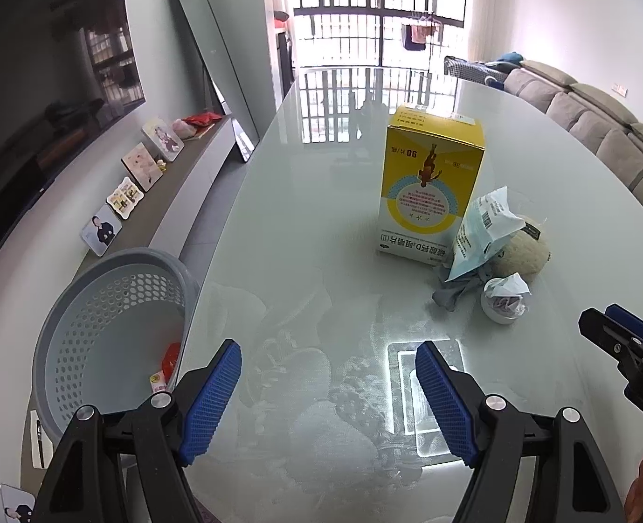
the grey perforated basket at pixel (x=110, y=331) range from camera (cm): 33.3
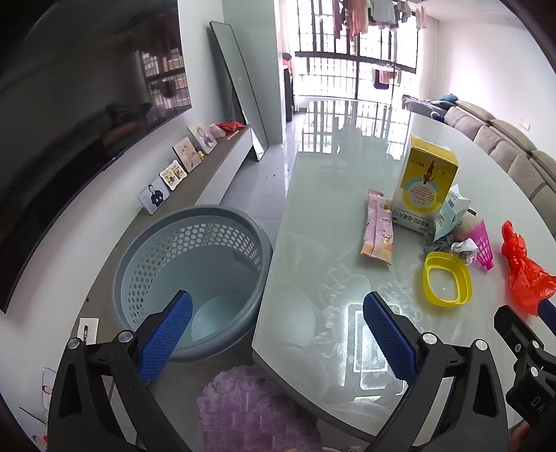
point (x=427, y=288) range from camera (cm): 18.2
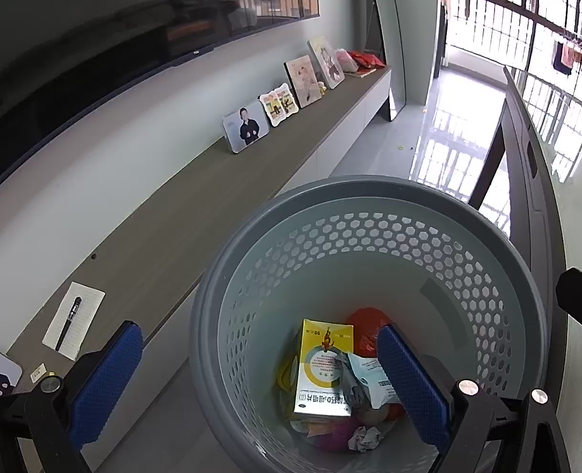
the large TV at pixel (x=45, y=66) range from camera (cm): 30.3
